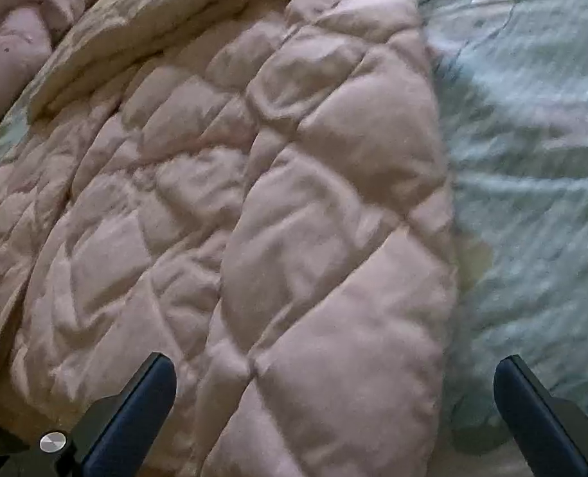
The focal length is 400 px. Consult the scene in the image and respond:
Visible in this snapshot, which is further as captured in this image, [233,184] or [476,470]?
[233,184]

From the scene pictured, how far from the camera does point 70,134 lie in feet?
1.10

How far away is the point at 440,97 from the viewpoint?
7.69 inches

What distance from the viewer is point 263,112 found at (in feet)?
0.65

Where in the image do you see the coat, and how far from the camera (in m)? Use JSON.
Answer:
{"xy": [223, 187], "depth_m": 0.182}

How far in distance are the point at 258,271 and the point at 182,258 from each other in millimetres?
46

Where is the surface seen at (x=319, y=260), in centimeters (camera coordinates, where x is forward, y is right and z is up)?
(13.2, 0.9, -0.8)

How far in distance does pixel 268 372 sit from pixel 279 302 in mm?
25

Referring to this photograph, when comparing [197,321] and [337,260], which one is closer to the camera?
[337,260]

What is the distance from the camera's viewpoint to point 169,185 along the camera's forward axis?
201mm

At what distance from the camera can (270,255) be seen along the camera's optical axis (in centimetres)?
14.1

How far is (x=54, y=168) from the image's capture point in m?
0.30

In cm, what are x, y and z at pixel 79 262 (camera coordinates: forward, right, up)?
(20.1, -12.3, -1.3)

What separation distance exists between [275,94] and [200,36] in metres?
0.18

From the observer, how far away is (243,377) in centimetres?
12.9

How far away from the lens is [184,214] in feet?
0.61

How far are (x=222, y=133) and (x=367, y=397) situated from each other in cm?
15.6

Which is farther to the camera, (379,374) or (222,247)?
(222,247)
